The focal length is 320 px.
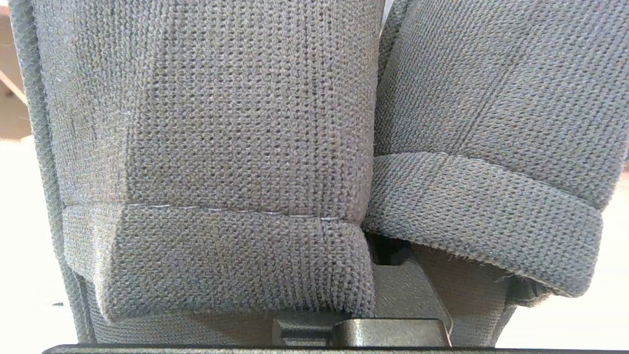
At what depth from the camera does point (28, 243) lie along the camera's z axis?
0.70 m

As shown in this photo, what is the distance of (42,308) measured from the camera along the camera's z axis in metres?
0.64

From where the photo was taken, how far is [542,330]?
0.66 metres

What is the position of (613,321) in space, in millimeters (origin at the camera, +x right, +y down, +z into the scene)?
(638, 311, 676)

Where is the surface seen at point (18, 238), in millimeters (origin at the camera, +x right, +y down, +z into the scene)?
(-672, 138, 708)

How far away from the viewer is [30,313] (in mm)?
631

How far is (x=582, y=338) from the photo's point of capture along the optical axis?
2.159 feet

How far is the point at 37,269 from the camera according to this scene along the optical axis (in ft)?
2.22

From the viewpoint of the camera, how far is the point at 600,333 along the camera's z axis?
663mm

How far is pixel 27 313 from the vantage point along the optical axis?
2.070 feet

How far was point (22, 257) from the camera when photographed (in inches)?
27.09
